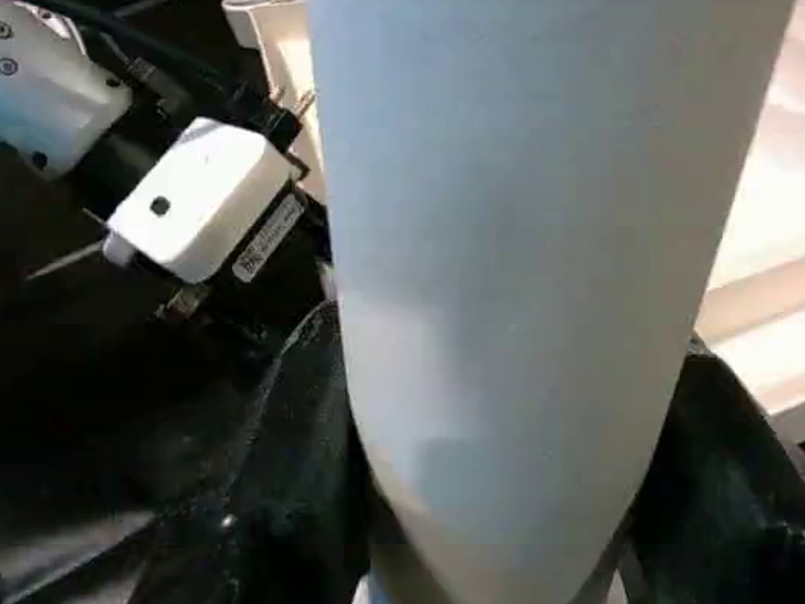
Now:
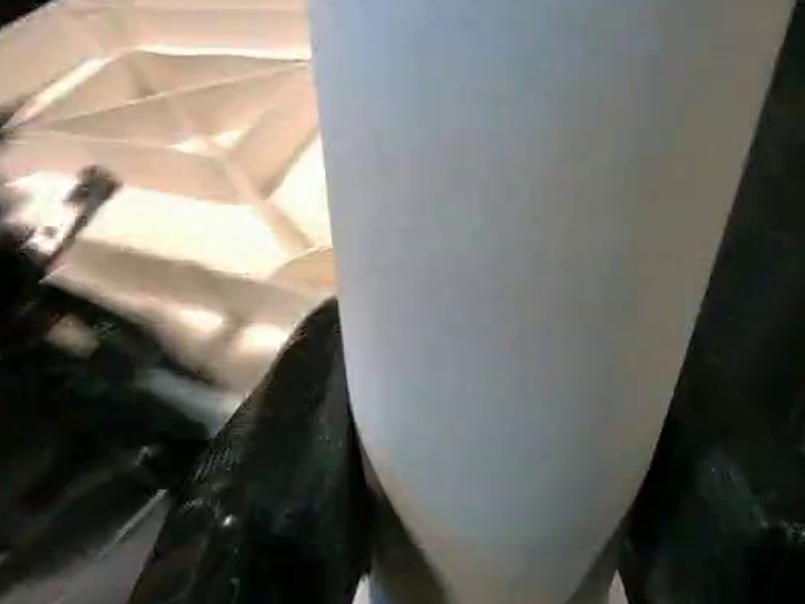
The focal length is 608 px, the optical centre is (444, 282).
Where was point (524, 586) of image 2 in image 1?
moved
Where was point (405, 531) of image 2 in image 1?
on the gripper
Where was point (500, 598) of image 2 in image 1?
moved
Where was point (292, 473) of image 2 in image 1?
on the gripper
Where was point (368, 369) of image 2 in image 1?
on the gripper
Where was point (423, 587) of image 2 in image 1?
on the gripper
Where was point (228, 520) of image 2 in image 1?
on the gripper
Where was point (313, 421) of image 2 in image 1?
on the gripper
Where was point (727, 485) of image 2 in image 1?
on the gripper
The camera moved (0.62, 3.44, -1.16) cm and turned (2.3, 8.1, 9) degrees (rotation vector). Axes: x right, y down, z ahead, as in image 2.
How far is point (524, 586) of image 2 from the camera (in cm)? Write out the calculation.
Same point in image 1: it moved, so can't triangulate
Depth ≈ 7.3 cm
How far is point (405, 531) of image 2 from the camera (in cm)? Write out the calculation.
Same point in image 1: it moves with the camera, so can't triangulate
Depth ≈ 7.2 cm
